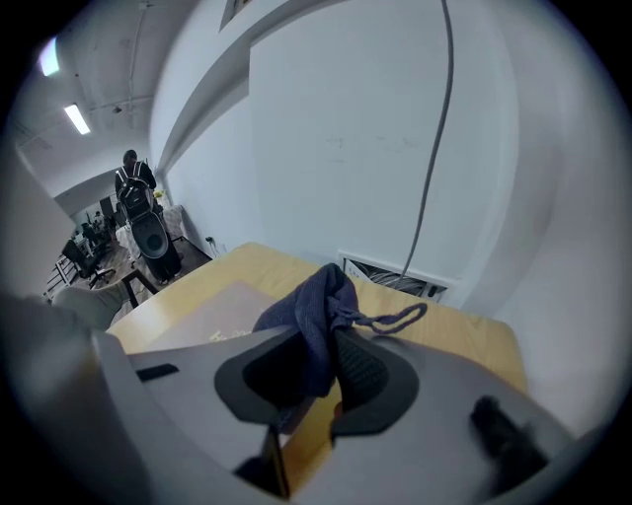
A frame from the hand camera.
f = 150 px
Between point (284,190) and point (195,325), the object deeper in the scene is point (284,190).
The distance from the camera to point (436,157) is 8.2 in.
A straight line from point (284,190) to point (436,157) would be 16.1 in long.
